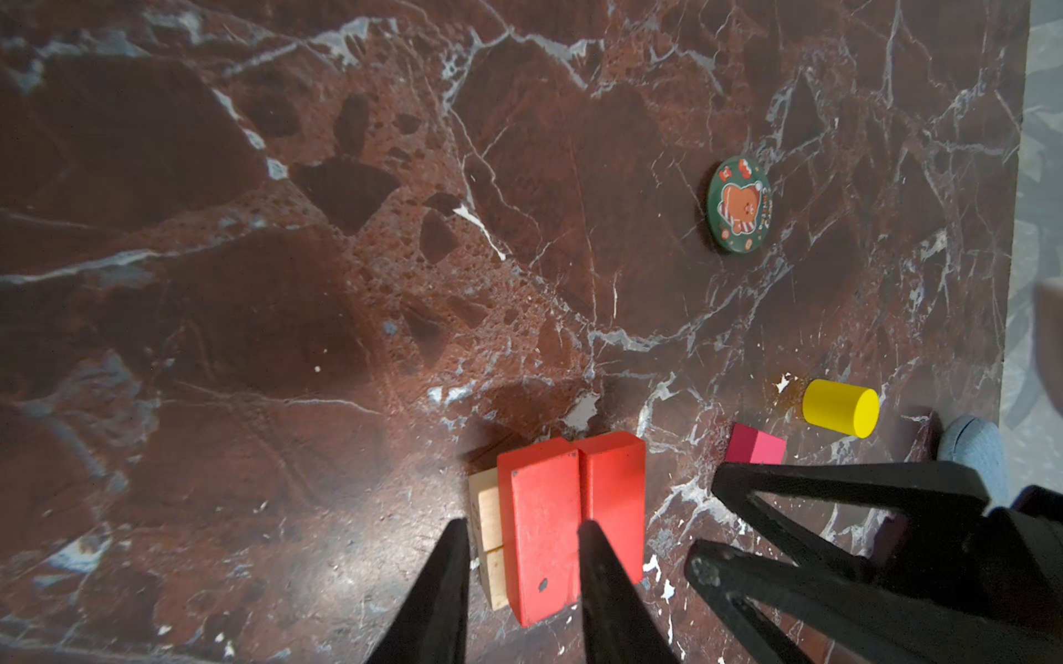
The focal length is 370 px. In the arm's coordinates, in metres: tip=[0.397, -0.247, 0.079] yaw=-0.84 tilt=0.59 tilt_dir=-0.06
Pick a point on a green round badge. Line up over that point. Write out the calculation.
Green round badge: pixel (740, 203)
Where the gripper would land: (455, 453)
Offset right in the picture ≈ 0.156 m
Offset up in the picture ≈ 0.109 m
Picture right, in the arm's axes = (cos(yaw), sin(yaw)) = (cos(-0.84), sin(-0.84)) = (0.667, -0.745)
Picture up, in the arm's axes = (-sin(yaw), cos(yaw)) = (0.745, 0.667)
Move = offset right · picture right + offset up · picture up = 0.156 · (0.667, -0.745) + 0.109 · (0.745, 0.667) = (0.185, -0.044) m
Target = tip + move = (0.397, -0.247) + (0.185, -0.044) = (0.582, -0.291) m
Length of the move = √(0.185² + (-0.044)²) = 0.190 m
Lined up already (within 0.02 m)? 0.190 ≥ 0.02, so no
